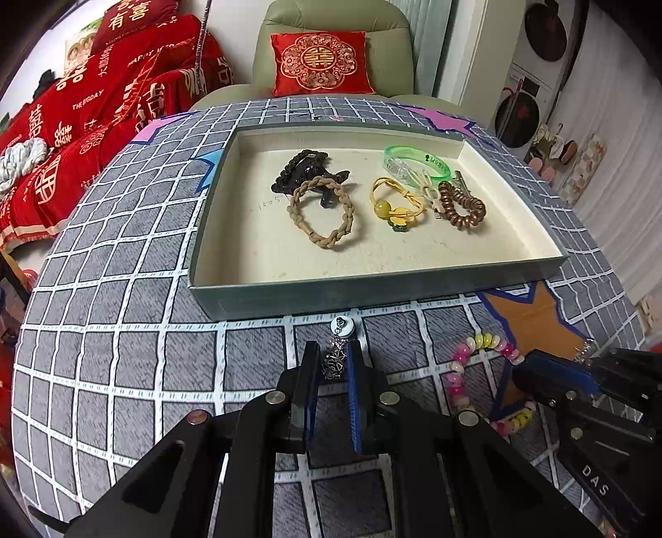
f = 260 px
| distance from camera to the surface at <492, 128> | 116.4cm |
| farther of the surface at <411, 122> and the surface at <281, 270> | the surface at <411, 122> |
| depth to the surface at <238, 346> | 13.2cm |
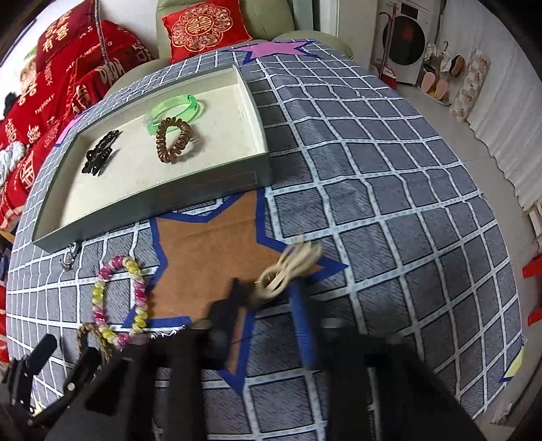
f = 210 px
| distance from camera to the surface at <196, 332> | 7.0cm |
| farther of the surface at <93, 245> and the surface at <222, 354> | the surface at <93, 245> |
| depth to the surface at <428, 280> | 12.0cm |
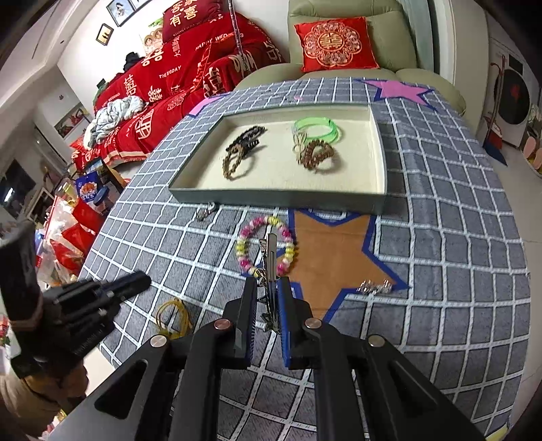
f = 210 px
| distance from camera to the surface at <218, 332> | 7.5cm |
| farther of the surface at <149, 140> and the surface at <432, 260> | the surface at <149, 140> |
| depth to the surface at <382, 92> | 35.4cm |
